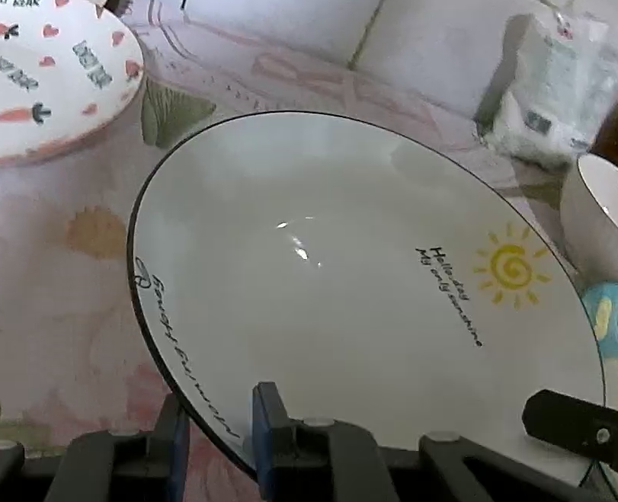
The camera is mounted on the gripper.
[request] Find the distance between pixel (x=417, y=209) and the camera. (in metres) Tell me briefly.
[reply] The camera's distance to pixel (x=417, y=209) comes out to 0.252 m.
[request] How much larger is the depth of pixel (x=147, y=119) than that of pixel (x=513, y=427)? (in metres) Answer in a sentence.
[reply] Along the optical axis, pixel (x=147, y=119) lies beyond pixel (x=513, y=427) by 0.129 m.
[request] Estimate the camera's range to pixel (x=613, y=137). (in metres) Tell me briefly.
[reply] Pixel (x=613, y=137) is at a depth of 0.488 m.
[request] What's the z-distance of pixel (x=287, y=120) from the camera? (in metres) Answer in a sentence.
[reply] Relative to the camera, pixel (x=287, y=120) sits at a depth of 0.235 m.
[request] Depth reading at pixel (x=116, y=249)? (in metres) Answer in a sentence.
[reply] From where the picture was taken, pixel (x=116, y=249) is about 0.255 m away.
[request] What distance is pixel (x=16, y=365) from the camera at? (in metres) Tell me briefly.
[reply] Pixel (x=16, y=365) lies at roughly 0.199 m from the camera.
